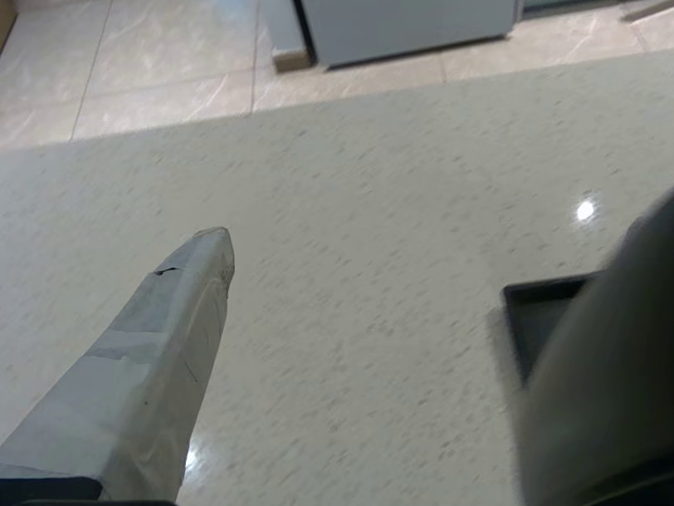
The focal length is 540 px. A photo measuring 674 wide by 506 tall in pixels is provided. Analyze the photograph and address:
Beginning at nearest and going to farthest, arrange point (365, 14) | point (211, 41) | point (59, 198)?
point (59, 198)
point (365, 14)
point (211, 41)

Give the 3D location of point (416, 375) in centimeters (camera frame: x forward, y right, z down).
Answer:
(29.6, 4.4, 6.9)

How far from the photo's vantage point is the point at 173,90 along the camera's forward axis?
180.0cm

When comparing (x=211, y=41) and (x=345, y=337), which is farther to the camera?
(x=211, y=41)

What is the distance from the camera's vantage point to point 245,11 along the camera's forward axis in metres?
1.931

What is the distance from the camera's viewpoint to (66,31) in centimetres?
211.3

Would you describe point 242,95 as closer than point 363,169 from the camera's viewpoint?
No

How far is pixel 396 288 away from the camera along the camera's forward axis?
1.079 ft

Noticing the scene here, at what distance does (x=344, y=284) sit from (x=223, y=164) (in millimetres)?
142

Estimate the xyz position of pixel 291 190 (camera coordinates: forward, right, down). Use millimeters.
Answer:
(384, -31, -44)

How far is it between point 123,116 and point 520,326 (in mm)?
1758

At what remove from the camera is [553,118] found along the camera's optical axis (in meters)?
0.367

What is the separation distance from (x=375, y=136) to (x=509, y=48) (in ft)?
4.503

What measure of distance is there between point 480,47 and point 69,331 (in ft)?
5.025

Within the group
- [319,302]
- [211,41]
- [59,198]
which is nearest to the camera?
[319,302]

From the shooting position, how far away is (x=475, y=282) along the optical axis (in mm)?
319

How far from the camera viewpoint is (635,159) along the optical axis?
0.335 metres

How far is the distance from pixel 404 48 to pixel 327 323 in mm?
1434

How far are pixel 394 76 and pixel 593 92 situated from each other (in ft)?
4.269

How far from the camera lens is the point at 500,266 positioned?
12.57 inches

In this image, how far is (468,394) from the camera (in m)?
0.283

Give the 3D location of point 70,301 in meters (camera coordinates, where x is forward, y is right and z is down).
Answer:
(0.360, -0.172, 0.032)

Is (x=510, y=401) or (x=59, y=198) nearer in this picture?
(x=510, y=401)
